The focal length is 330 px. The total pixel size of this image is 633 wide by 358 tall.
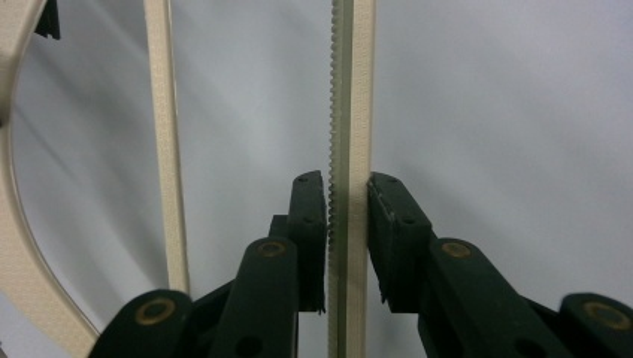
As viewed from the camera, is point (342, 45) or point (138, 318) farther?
point (342, 45)

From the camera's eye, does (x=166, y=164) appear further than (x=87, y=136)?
No

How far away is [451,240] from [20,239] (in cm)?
10.3

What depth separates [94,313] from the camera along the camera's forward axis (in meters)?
0.153

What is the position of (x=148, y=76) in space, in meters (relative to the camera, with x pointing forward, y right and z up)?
(0.149, -0.077, 0.047)

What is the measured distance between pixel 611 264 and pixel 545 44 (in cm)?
9.0

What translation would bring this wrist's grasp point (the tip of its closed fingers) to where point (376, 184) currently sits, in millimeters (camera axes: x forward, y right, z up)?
(-27, 7, 5)

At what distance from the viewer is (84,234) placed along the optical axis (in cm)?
15.4

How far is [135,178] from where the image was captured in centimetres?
15.0

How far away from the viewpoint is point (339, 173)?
3.31 inches

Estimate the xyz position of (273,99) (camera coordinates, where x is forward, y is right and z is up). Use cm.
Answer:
(14.1, -1.8, 3.5)

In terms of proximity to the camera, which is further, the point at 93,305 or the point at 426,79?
the point at 93,305

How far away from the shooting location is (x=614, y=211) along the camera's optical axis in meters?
0.125

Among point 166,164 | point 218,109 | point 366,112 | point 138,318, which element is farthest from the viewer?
point 218,109

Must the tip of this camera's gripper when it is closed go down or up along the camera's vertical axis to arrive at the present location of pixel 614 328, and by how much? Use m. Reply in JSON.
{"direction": "down", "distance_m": 0.017}

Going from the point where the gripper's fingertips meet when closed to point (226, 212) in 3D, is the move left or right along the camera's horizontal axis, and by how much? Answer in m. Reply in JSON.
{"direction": "left", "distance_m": 0.049}

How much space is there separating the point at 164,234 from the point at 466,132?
0.456 ft

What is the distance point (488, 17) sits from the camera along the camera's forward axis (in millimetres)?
130

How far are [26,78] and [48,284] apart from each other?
131mm

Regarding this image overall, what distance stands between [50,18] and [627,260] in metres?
0.225

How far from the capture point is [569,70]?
126 mm

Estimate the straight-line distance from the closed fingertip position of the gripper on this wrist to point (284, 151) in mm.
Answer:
41

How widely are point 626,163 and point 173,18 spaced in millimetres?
197

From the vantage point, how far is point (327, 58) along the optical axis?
13.8 cm

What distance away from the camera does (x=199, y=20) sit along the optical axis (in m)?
0.145

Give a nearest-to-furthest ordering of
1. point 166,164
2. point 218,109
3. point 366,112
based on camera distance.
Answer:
1. point 366,112
2. point 166,164
3. point 218,109

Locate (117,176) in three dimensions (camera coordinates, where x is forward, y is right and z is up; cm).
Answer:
(15.1, -9.3, 0.1)
